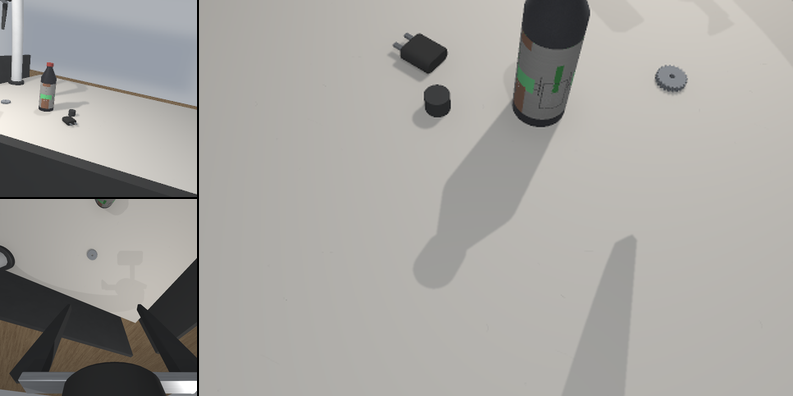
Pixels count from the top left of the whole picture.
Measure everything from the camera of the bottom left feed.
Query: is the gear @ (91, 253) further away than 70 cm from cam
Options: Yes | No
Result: No
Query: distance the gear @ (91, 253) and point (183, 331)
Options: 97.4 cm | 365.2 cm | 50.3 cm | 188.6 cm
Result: 50.3 cm
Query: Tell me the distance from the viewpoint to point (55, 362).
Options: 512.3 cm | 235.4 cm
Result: 235.4 cm
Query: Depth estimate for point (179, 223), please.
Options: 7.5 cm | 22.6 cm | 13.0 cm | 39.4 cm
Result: 39.4 cm
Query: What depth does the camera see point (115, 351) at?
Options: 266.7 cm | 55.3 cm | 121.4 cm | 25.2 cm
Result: 55.3 cm
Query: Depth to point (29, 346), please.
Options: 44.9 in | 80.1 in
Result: 80.1 in
